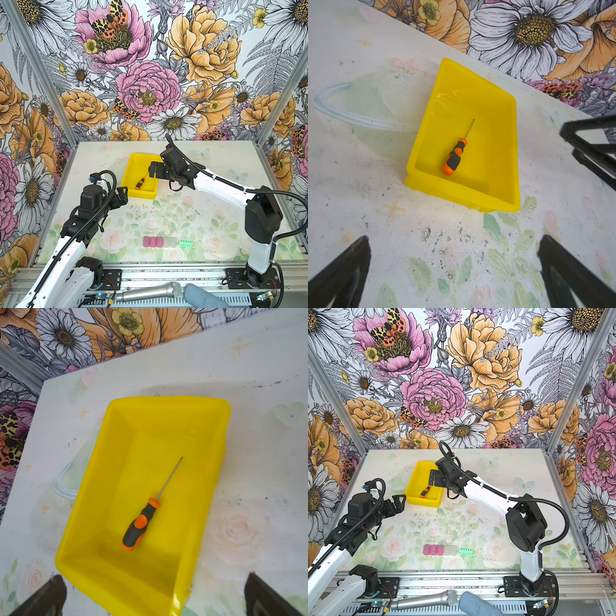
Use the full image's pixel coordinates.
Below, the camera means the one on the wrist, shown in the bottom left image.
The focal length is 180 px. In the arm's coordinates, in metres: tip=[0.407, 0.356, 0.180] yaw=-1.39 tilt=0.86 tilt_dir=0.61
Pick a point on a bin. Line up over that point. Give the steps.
Bin: pixel (152, 435)
Spot straight below the gripper: (208, 555)
Error right in the picture ≈ -0.074 m
Error up in the picture ≈ 0.174 m
Picture right, in the arm's axes = (cos(yaw), sin(yaw)) = (cos(-1.39), sin(-1.39)) = (0.180, -0.984)
Picture up, in the arm's axes = (-sin(yaw), cos(yaw)) = (0.984, 0.180)
Move = error right * picture right + error up * picture up = -0.074 * (0.180, -0.984) + 0.174 * (0.984, 0.180) = (0.158, 0.104) m
Target = tip + move = (0.407, 0.356) + (0.158, 0.104) = (0.565, 0.460) m
Length of the move = sqrt(0.158^2 + 0.104^2) = 0.189 m
Lined up before the move (within 0.02 m)? 0.189 >= 0.02, so no
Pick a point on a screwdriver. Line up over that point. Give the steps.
Screwdriver: pixel (139, 525)
Spot straight below the gripper: (208, 555)
Error right in the picture ≈ -0.087 m
Error up in the picture ≈ 0.036 m
Picture right, in the arm's axes = (cos(yaw), sin(yaw)) = (cos(-1.39), sin(-1.39)) = (0.180, -0.984)
Picture up, in the arm's axes = (-sin(yaw), cos(yaw)) = (0.984, 0.180)
Move = error right * picture right + error up * picture up = -0.087 * (0.180, -0.984) + 0.036 * (0.984, 0.180) = (0.020, 0.092) m
Target = tip + move = (0.407, 0.356) + (0.020, 0.092) = (0.427, 0.448) m
Length of the move = sqrt(0.020^2 + 0.092^2) = 0.094 m
Lined up before the move (within 0.02 m)? 0.094 >= 0.02, so no
